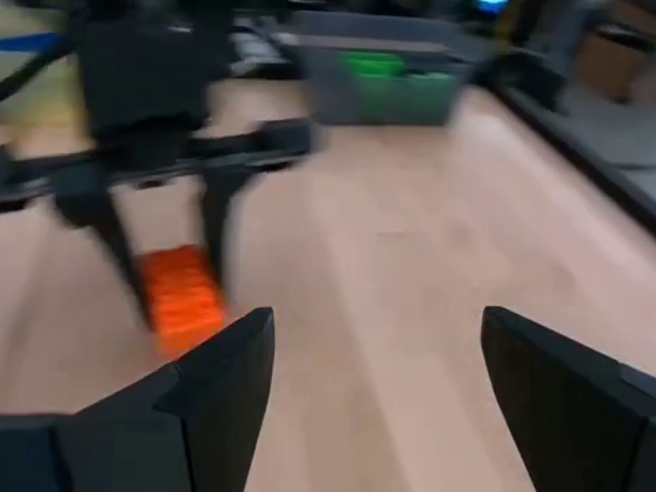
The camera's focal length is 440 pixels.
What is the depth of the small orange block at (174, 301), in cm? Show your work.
Actual size: about 3.5 cm
Opposite edges: (150, 308), (218, 291)
Size in the image = sqrt((218 - 150)^2 + (308 - 291)^2) = 70 px
Depth = focal length * actual size / size in the image = 440 * 3.5 / 70 = 22.0 cm
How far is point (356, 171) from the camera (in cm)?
41.0
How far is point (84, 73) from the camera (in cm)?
17.5
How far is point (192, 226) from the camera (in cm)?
32.5
